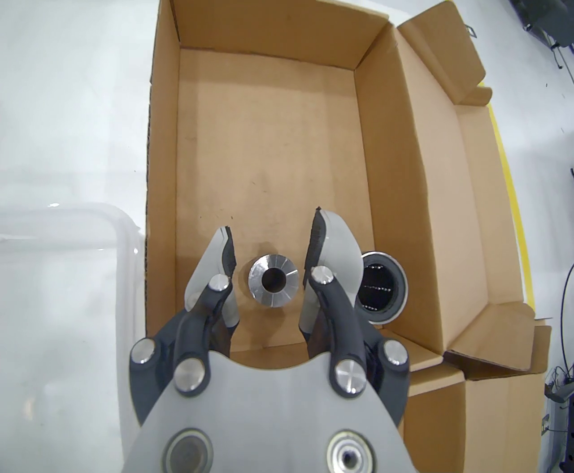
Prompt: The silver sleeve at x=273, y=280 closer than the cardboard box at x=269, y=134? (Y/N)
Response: Y

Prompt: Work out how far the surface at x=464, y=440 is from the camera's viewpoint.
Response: 15.6 centimetres, roughly.

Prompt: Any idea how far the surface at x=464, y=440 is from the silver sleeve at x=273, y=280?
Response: Around 21.4 centimetres, point to point.

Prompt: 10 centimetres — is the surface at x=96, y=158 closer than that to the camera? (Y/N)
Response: N

